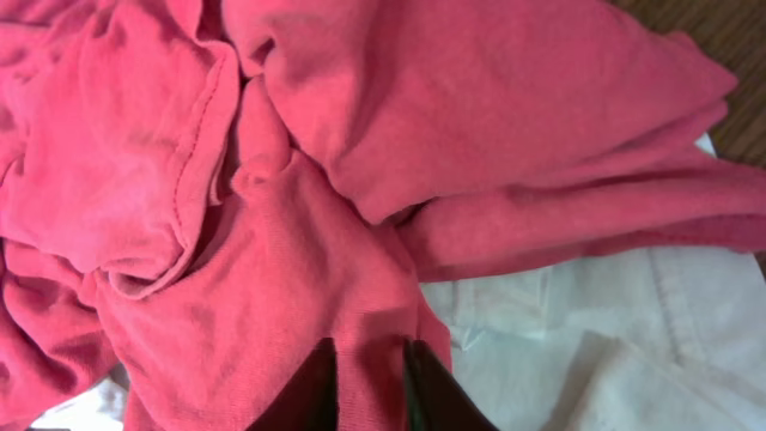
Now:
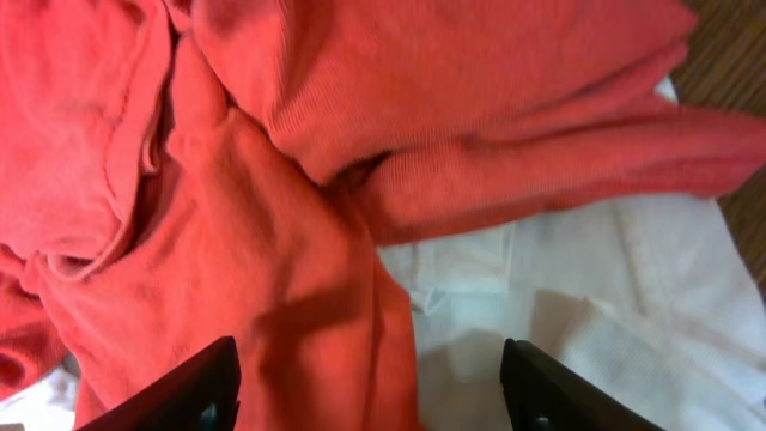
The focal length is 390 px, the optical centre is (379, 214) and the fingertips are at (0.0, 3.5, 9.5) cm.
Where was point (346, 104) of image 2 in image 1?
[405, 155]
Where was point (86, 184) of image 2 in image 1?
[154, 212]
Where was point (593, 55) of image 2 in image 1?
[635, 112]
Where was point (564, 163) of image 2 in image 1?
[604, 212]
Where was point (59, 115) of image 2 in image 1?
[130, 145]
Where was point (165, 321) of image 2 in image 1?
[215, 342]
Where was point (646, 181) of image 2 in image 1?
[684, 233]
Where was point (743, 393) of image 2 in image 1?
out of view
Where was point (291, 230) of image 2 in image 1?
[344, 265]
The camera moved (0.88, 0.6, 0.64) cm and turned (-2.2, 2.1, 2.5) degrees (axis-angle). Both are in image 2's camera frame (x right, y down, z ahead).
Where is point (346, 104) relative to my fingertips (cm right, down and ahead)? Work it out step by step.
Match in image 1: (405, 155)
Lens distortion: small
Without the rotation = (405, 155) rotated by (2.2, -2.1, -2.5) degrees = (388, 139)
Shift in x = 388 - 346 = 42 px
Pixels from centre = 388 - 379 = 9 px
Depth = (focal length · move right - pixels from centre · move ahead) / shift = (390 · 0.88 - 9 · 0.64) / 42 = (343.2 - 5.76) / 42 = 337.44 / 42 = 8.0 cm
Right of the camera = (x - centre x) · depth / focal length = (346 - 379) · 8.0 / 390 = -0.7 cm
Down from the camera = (y - centre y) · depth / focal length = (104 - 214) · 8.0 / 390 = -2.3 cm
From the fingertips = (right, down, depth) - fingertips = (-0.7, -2.3, 8.0) - (0.0, 3.5, 9.5) = (-0.7, -5.8, -1.5) cm
Between the fingers? no
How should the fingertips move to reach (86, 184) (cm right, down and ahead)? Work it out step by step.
Match in image 1: (154, 212)
Lens distortion: small
Without the rotation = (154, 212) rotated by (2.2, -2.1, -2.5) degrees = (134, 207)
Shift in x = 134 - 86 = 48 px
Pixels from centre = 134 - 379 = -245 px
Depth = (focal length · move right - pixels from centre · move ahead) / shift = (390 · 0.88 - (-245) · 0.64) / 48 = (343.2 - (-156.8)) / 48 = 500 / 48 = 10.4 cm
Right of the camera = (x - centre x) · depth / focal length = (86 - 379) · 10.4 / 390 = -7.8 cm
Down from the camera = (y - centre y) · depth / focal length = (184 - 214) · 10.4 / 390 = -0.8 cm
From the fingertips = (right, down, depth) - fingertips = (-7.8, -0.8, 10.4) - (0.0, 3.5, 9.5) = (-7.8, -4.3, 0.9) cm
Between the fingers? no
